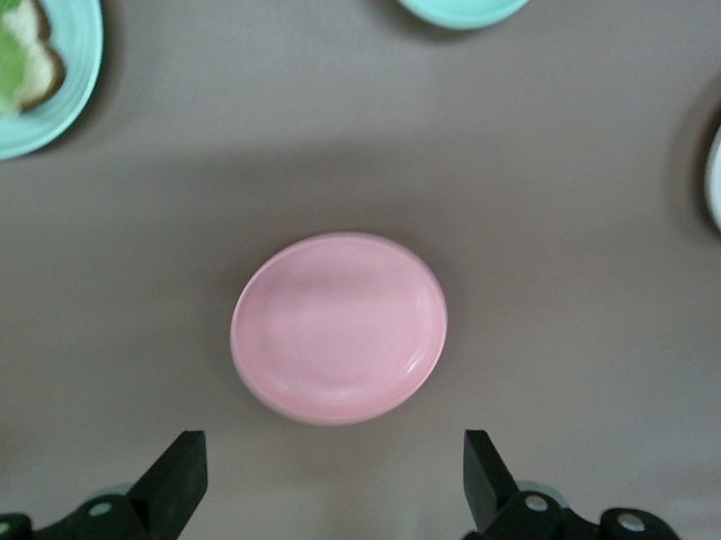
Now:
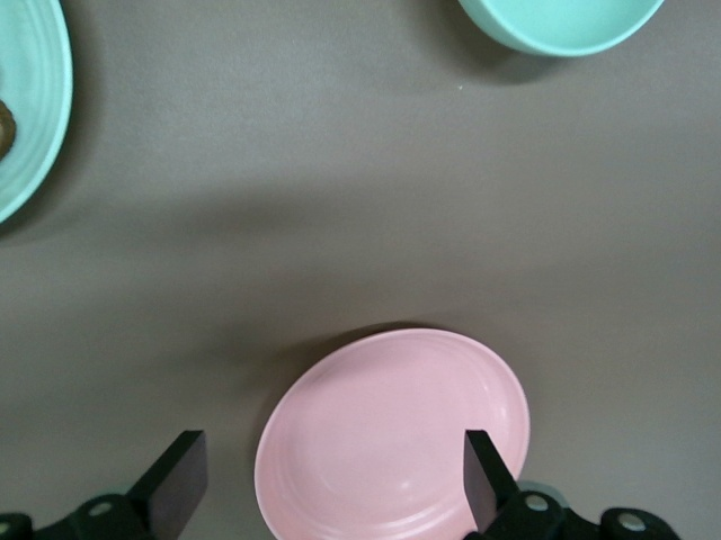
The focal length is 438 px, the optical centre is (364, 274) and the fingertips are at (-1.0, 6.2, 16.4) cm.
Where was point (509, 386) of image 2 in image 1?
[431, 285]
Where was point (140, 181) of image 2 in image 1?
[152, 109]
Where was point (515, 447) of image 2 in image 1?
[435, 335]
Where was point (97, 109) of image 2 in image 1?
[121, 53]
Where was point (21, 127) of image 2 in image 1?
[70, 67]
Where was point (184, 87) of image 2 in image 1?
[182, 40]
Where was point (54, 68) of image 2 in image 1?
[90, 25]
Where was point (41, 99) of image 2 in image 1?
[82, 47]
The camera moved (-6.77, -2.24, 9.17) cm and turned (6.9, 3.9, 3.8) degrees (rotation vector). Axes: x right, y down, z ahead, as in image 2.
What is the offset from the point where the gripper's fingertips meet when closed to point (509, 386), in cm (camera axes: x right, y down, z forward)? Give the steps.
In image 1: (431, 285)
Lens distortion: small
With the camera's turn undone = (431, 285) rotated by (-6.9, -3.9, -3.8) degrees = (404, 334)
Shift in x = 404 − 509 = -105 px
Pixels from centre = 404 − 364 = 40 px
Depth = (focal length × move right − pixels from centre × move ahead) ÷ shift = (438 × (-6.77) − 40 × 9.17) ÷ (-105) = (-2965.26 − 366.8) ÷ (-105) = -3332.06 ÷ (-105) = 31.7 cm
Right of the camera = (x − centre x) × depth ÷ focal length = (509 − 364) × 31.7 ÷ 438 = 10.5 cm
Down from the camera = (y − centre y) × depth ÷ focal length = (386 − 274) × 31.7 ÷ 438 = 8.1 cm
From the fingertips = (right, down, depth) − fingertips = (10.5, 8.1, 31.7) − (-1.0, 6.2, 16.4) = (11.5, 1.9, 15.3) cm
Would the fingertips close on that exact spot? no
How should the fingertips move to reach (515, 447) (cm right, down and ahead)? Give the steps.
In image 1: (435, 335)
Lens distortion: small
With the camera's turn undone = (435, 335) rotated by (-6.9, -3.9, -3.8) degrees = (412, 385)
Shift in x = 412 − 515 = -103 px
Pixels from centre = 412 − 364 = 48 px
Depth = (focal length × move right − pixels from centre × move ahead) ÷ shift = (438 × (-6.77) − 48 × 9.17) ÷ (-103) = (-2965.26 − 440.16) ÷ (-103) = -3405.42 ÷ (-103) = 33.1 cm
Right of the camera ≈ 11.5 cm
Down from the camera ≈ 13.2 cm
From the fingertips = (right, down, depth) − fingertips = (11.5, 13.2, 33.1) − (-1.0, 6.2, 16.4) = (12.5, 7.0, 16.7) cm
Would the fingertips close on that exact spot? no
